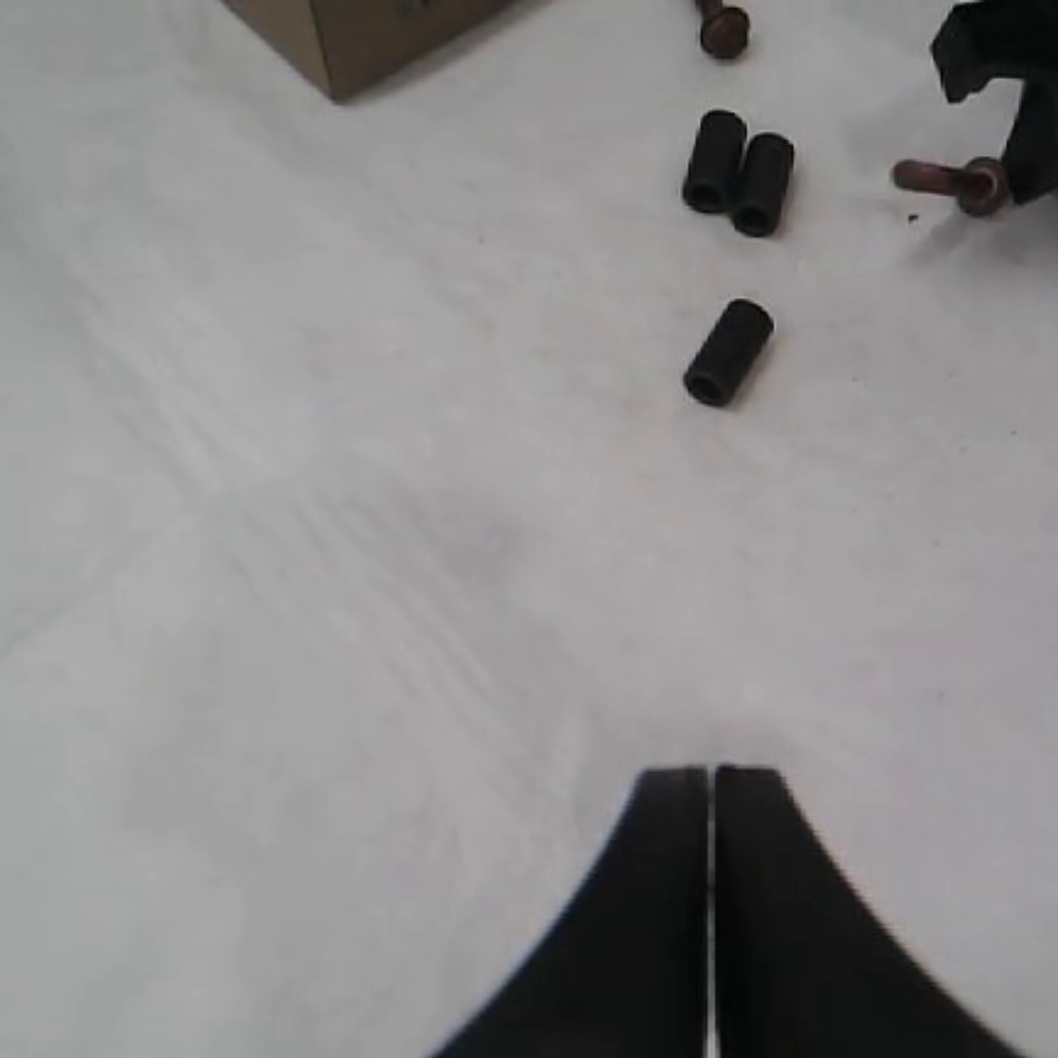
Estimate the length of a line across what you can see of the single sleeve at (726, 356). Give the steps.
Actual size ~ 3.7 cm
Opposite edges: (700, 400), (758, 306)
Size in pixels = sqrt((758 - 700)**2 + (400 - 306)**2) = 110 px
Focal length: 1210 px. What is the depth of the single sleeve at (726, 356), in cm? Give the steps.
Depth = focal length * actual size / size in pixels = 1210 * 3.7 / 110 = 40.7 cm
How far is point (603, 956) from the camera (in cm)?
8.2
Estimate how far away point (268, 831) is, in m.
0.34
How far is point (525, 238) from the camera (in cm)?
43.4
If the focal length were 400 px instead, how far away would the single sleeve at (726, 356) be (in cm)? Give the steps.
Depth = focal length * actual size / size in pixels = 400 * 3.7 / 110 = 13.5 cm
